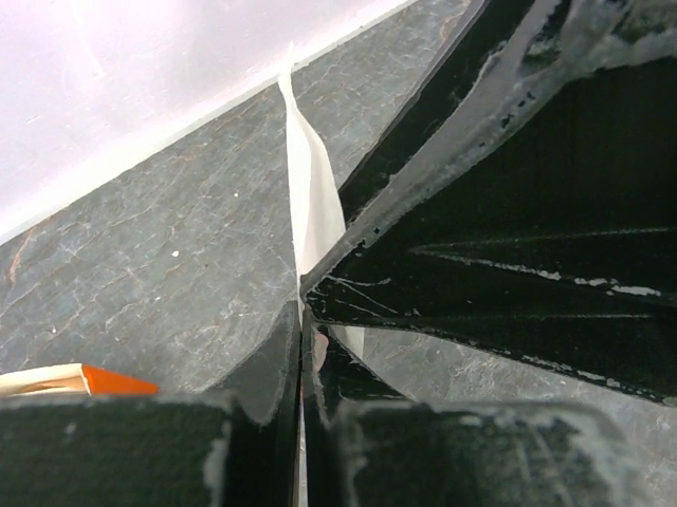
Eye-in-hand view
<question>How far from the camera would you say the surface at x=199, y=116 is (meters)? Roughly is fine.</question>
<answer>0.59 m.</answer>
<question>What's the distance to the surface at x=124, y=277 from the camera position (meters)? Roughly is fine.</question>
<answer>0.51 m.</answer>
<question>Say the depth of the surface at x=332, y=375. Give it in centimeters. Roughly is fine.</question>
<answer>9 cm.</answer>
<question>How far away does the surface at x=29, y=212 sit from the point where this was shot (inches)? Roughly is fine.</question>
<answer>22 in.</answer>
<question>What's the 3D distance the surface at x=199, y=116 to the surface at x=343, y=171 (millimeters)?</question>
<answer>214 mm.</answer>
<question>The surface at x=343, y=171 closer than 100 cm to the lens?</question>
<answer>Yes.</answer>
